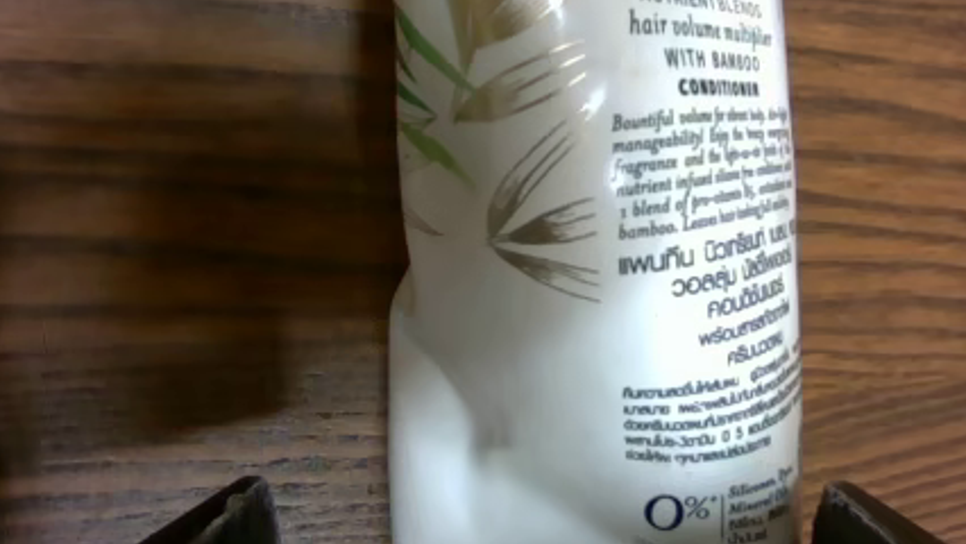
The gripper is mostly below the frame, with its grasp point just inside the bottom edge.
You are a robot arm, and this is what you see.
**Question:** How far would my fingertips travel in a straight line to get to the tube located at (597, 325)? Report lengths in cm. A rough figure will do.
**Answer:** 3 centimeters

